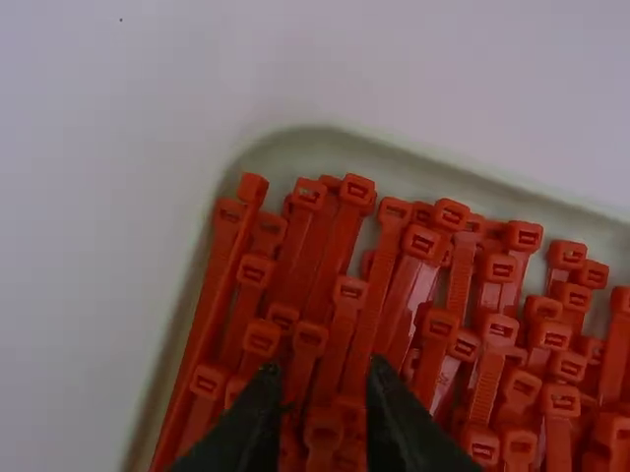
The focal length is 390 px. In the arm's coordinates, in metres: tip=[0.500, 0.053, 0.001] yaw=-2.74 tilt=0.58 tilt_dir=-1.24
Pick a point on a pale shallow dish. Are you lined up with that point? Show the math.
Pale shallow dish: pixel (285, 156)
Spot straight below the gripper: (323, 369)
Offset right in the image: about -0.011 m
Offset up in the image: about 0.061 m
Image right, in the arm's axes = (cos(yaw), sin(yaw)) = (cos(-2.74), sin(-2.74)) = (-0.920, -0.391)
Image up, in the arm's axes = (-sin(yaw), cos(yaw)) = (0.391, -0.920)
Move = offset right * image right + offset up * image up = -0.011 * (-0.920, -0.391) + 0.061 * (0.391, -0.920) = (0.034, -0.052) m
New position = tip + move = (0.500, 0.053) + (0.034, -0.052) = (0.534, 0.001) m
Length of the move = sqrt(0.034^2 + (-0.052)^2) = 0.062 m
Lined up (within 0.02 m)? 0.062 >= 0.02, so no
